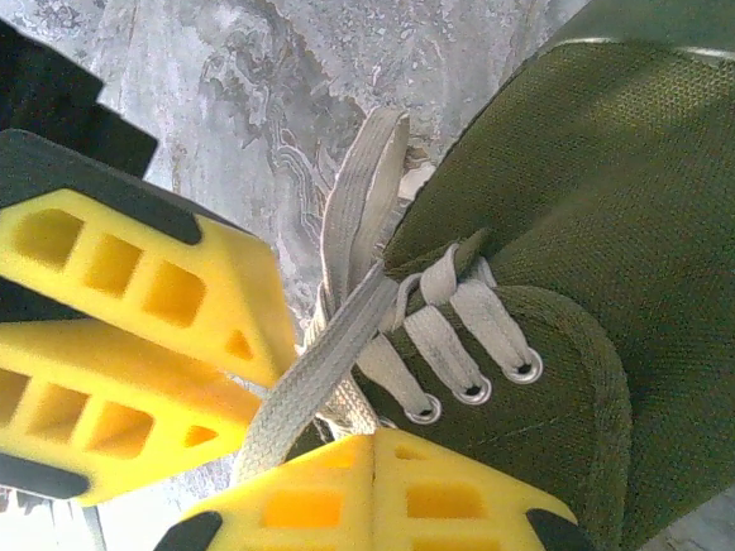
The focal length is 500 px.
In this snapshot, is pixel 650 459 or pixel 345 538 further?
pixel 650 459

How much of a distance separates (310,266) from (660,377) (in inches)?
6.23

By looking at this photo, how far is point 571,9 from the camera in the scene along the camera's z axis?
15.8 cm

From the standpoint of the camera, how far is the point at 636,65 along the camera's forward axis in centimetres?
10.6

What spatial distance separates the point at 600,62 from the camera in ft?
0.369

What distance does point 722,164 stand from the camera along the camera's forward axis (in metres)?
0.089

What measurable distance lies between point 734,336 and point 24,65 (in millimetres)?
155

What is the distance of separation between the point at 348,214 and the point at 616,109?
0.065 meters

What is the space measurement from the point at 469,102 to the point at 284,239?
0.356ft

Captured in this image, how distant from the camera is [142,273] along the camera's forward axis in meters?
0.093

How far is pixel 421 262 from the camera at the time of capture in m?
0.123

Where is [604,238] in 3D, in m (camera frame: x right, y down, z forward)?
(0.046, -0.007, 0.096)

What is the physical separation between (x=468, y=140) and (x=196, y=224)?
78 mm

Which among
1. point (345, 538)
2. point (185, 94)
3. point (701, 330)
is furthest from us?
point (185, 94)

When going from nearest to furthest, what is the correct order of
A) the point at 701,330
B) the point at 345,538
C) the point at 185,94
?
the point at 345,538 → the point at 701,330 → the point at 185,94

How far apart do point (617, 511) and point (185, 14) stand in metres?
0.420

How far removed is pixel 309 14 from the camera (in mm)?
260

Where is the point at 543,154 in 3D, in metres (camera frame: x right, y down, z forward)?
(0.043, -0.029, 0.119)

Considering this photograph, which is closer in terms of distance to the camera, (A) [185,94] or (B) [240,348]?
(B) [240,348]

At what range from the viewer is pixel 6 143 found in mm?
86

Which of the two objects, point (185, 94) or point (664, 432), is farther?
point (185, 94)

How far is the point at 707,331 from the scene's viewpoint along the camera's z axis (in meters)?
0.084

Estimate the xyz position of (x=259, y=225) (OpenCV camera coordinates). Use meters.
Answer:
(-0.056, -0.026, 0.256)
